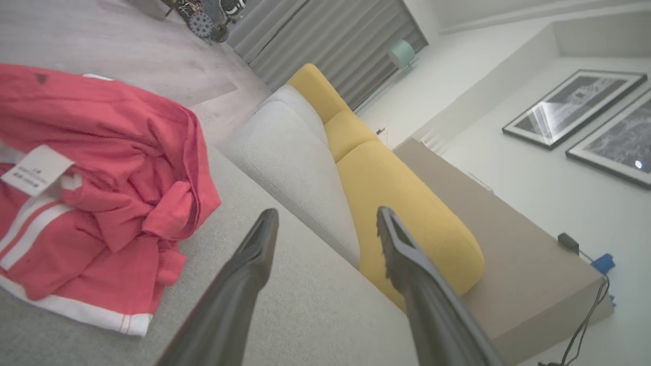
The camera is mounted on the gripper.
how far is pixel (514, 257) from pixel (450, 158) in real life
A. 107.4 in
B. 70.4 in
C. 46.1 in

C. 46.1 in

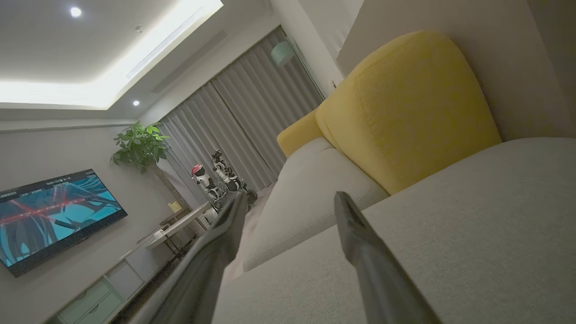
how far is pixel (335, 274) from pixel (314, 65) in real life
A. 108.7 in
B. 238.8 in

A. 108.7 in

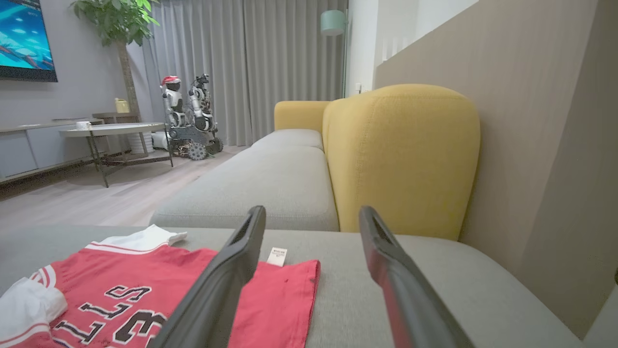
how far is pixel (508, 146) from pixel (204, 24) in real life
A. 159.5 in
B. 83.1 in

A. 159.5 in

